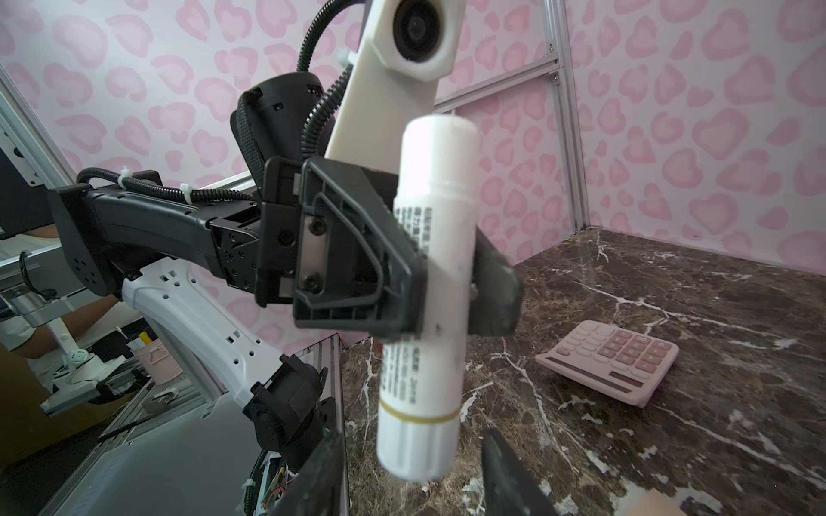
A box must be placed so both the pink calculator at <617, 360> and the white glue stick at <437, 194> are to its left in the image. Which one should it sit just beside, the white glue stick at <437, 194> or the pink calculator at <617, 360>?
the pink calculator

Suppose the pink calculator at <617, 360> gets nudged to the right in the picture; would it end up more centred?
no

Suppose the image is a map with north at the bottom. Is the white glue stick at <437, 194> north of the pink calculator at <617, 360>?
no

